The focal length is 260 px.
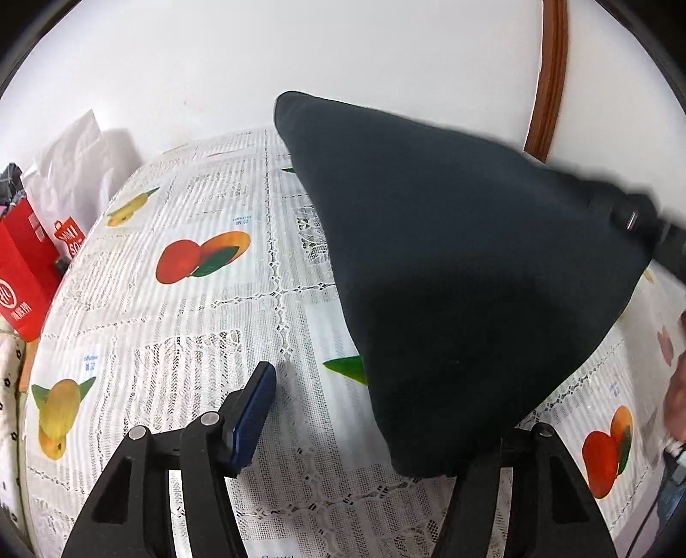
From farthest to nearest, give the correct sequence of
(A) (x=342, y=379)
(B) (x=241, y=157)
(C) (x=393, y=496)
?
(B) (x=241, y=157) → (A) (x=342, y=379) → (C) (x=393, y=496)

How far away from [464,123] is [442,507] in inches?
27.60

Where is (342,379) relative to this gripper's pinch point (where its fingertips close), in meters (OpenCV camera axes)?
(0.002, 0.006, -0.006)

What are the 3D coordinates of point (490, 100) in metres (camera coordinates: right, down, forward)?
(0.372, -0.484, 0.438)

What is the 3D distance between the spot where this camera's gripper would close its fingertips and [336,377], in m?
0.007

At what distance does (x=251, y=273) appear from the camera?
0.169 meters

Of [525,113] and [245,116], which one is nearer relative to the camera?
[245,116]

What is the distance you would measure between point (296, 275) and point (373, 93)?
0.473 metres

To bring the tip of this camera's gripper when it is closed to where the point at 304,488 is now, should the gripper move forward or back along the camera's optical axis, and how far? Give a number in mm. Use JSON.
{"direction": "back", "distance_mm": 41}

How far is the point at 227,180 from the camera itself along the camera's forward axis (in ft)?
0.866

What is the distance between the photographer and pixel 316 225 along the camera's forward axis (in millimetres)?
204

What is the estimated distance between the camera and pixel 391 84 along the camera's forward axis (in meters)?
0.402

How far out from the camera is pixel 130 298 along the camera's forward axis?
153mm

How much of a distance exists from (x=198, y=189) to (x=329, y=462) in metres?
0.295

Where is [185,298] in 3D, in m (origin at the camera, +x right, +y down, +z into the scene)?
(-0.103, 0.001, 0.155)

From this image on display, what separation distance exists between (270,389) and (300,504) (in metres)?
0.053

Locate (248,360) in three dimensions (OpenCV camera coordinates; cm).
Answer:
(-4.8, 3.3, 12.9)

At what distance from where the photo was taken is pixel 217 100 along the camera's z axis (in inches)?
13.80

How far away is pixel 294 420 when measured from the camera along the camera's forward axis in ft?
0.359

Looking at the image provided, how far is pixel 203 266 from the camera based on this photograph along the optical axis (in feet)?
0.570

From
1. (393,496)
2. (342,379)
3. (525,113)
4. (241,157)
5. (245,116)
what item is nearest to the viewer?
(393,496)

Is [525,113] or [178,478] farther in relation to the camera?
[525,113]

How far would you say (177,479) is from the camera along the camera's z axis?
8.2 cm

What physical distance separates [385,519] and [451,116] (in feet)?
2.258

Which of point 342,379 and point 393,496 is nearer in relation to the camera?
point 393,496

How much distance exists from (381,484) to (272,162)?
0.338m

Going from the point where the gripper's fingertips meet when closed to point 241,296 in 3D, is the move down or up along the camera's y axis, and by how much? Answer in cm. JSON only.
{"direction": "up", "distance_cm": 3.4}
